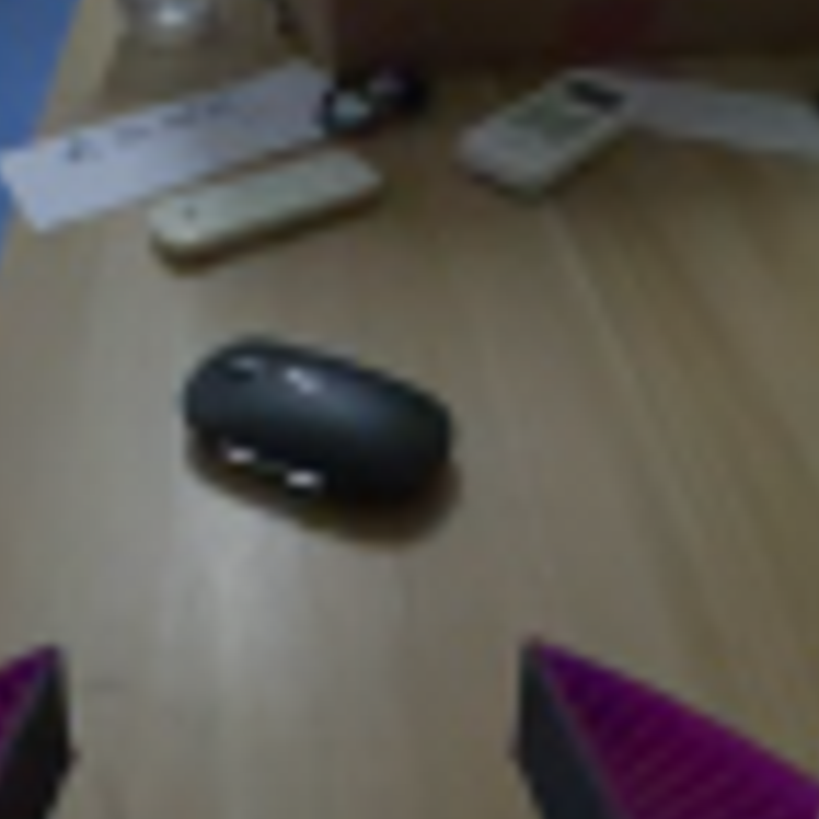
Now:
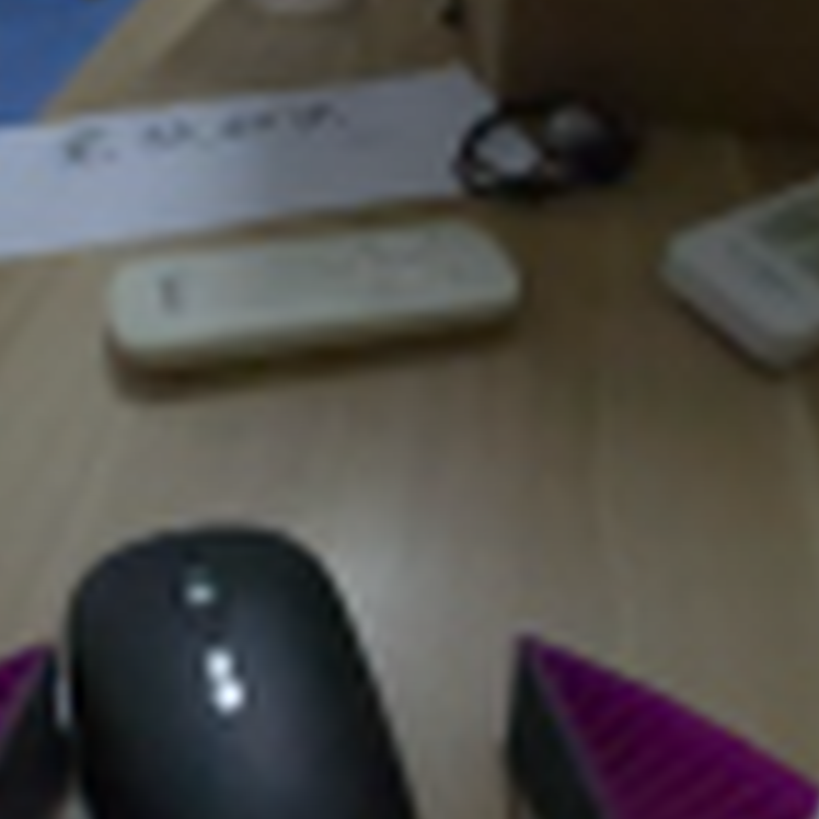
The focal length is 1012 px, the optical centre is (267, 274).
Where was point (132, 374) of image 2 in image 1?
[180, 262]
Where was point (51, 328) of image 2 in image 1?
[117, 252]
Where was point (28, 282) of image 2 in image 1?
[86, 231]
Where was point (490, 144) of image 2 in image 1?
[338, 104]
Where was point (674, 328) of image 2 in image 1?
[471, 186]
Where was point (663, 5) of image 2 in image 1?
out of view
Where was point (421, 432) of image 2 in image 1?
[346, 259]
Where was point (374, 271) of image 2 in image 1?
[295, 183]
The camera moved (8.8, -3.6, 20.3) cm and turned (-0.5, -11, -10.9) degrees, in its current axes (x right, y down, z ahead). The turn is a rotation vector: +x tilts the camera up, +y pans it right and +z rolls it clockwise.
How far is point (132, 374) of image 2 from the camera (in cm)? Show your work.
Same point in image 1: (180, 262)
Lens distortion: small
Without the rotation = (180, 262) rotated by (0.5, 11, 10.9) degrees = (378, 255)
Shift in x = 378 - 132 = 246 px
Pixels from centre = 378 - 267 = 111 px
Depth = (focal length * move right - pixels from centre * move ahead) / shift = (1012 * 8.8 - 111 * 20.3) / 246 = (8905.6 - 2253.3) / 246 = 6652.3 / 246 = 27.0 cm
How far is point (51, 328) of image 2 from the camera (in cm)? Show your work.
Same point in image 1: (117, 252)
Lens distortion: small
Without the rotation = (117, 252) rotated by (0.5, 11, 10.9) degrees = (319, 234)
Shift in x = 319 - 51 = 268 px
Pixels from centre = 319 - 267 = 52 px
Depth = (focal length * move right - pixels from centre * move ahead) / shift = (1012 * 8.8 - 52 * 20.3) / 268 = (8905.6 - 1055.6) / 268 = 7850 / 268 = 29.3 cm
